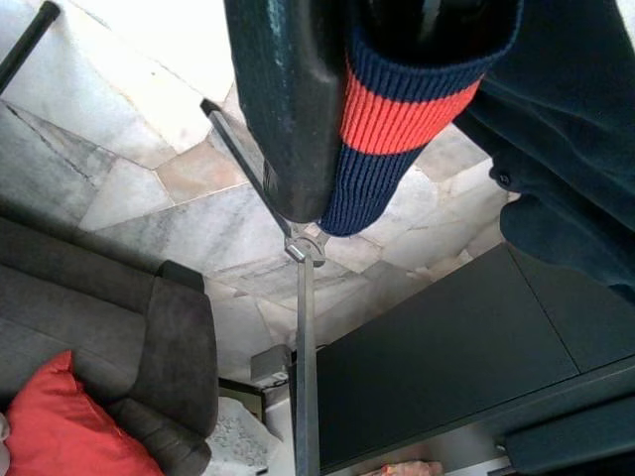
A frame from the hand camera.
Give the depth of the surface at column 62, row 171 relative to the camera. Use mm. 835 mm
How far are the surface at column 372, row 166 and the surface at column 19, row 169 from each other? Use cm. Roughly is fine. 100 cm
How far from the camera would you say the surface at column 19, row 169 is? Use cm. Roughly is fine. 83 cm
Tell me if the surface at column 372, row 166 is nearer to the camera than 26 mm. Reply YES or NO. NO
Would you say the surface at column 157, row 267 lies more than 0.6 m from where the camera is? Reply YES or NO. YES
